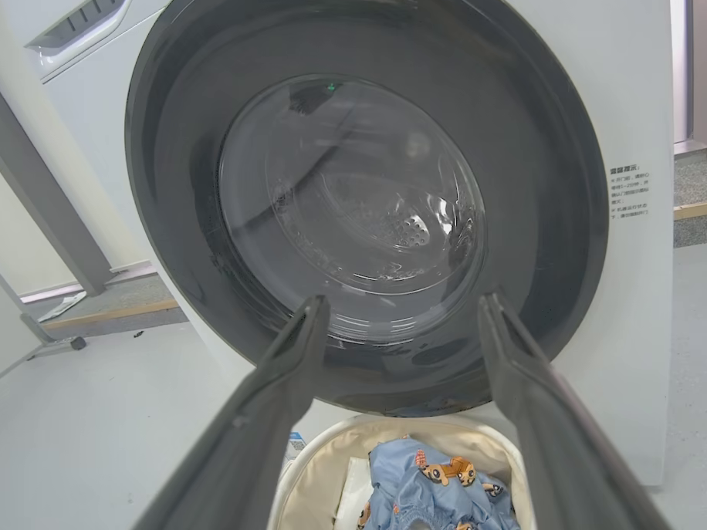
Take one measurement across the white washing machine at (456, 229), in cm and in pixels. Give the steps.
Real size ≈ 59.5 cm
Opposite edges: (131, 229), (671, 229)
Size in the image = 671 − 131 = 540 px
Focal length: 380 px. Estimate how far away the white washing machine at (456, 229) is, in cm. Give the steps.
Distance from the camera = focal length × real size ÷ size in the image = 380 × 59.5 ÷ 540 = 41.9 cm
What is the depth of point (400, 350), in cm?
45.9
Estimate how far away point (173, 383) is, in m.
1.192
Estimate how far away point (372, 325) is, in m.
0.494
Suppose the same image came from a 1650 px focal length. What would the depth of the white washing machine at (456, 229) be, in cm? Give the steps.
Distance from the camera = focal length × real size ÷ size in the image = 1650 × 59.5 ÷ 540 = 181.8 cm
